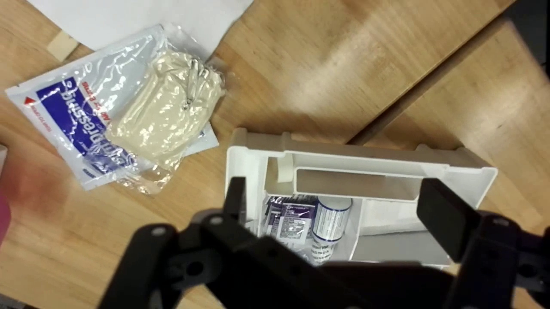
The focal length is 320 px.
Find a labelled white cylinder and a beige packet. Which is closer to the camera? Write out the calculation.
Labelled white cylinder: pixel (332, 219), depth ≈ 29.2 cm
Beige packet: pixel (163, 112), depth ≈ 24.7 cm
Comparison: 24.7 < 29.2
Closer: beige packet
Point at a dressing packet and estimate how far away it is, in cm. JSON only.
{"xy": [69, 112], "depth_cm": 25.5}
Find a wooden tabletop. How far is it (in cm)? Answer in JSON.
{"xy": [296, 77], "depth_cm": 25.8}
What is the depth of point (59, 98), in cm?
25.0
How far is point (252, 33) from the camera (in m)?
0.239
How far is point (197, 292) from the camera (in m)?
0.397
